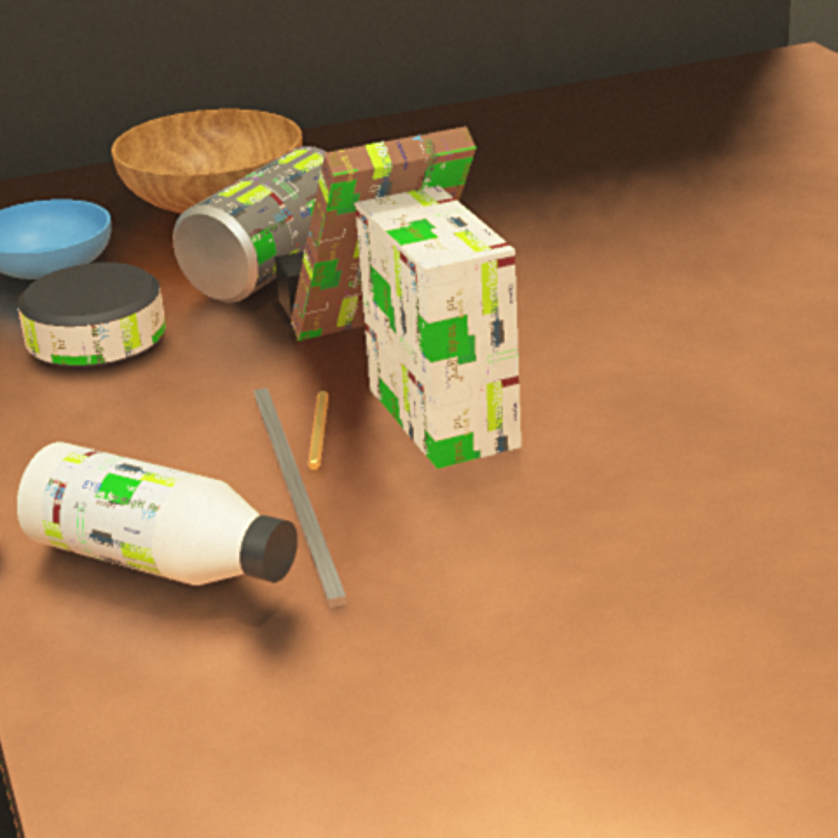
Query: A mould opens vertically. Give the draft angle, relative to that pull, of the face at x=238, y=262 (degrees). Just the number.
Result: 0
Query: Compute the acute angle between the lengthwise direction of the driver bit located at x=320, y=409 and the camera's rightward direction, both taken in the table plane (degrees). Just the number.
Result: 89
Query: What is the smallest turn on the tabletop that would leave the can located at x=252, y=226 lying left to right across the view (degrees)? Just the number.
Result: 59
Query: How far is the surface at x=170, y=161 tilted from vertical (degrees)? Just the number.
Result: 46
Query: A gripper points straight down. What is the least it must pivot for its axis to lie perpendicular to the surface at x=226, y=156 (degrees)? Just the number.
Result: 41
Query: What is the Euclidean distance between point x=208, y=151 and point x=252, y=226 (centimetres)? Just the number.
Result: 23.8
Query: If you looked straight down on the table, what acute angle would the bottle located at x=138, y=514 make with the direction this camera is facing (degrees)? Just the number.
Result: 60
